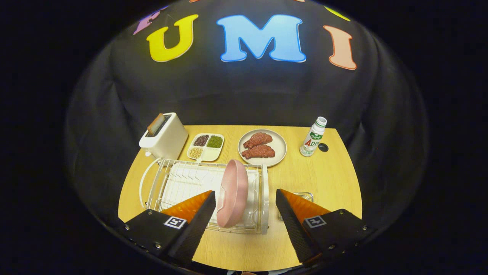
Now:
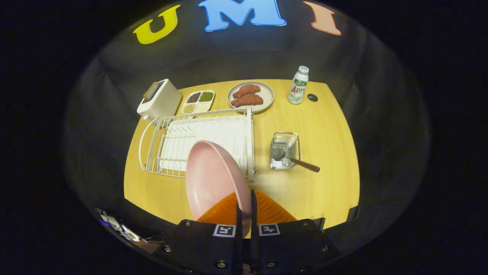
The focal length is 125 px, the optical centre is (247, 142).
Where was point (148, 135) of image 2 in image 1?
[149, 171]
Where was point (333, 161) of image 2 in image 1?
hidden
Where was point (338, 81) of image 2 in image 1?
[346, 122]
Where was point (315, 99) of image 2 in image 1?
[326, 149]
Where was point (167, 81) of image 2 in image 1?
[174, 115]
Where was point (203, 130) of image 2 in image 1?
[212, 181]
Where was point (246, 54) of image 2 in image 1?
[260, 98]
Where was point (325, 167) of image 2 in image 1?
hidden
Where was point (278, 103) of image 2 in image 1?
[290, 156]
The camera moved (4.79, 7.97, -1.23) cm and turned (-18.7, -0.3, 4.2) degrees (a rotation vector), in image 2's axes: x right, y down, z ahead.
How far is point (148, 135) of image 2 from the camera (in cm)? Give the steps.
In image 1: (149, 171)
Lens distortion: too large to triangulate
Depth by eye ≈ 50.0 cm
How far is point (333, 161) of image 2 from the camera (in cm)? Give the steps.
In image 1: hidden, so can't triangulate
Depth by eye ≈ 36.7 cm
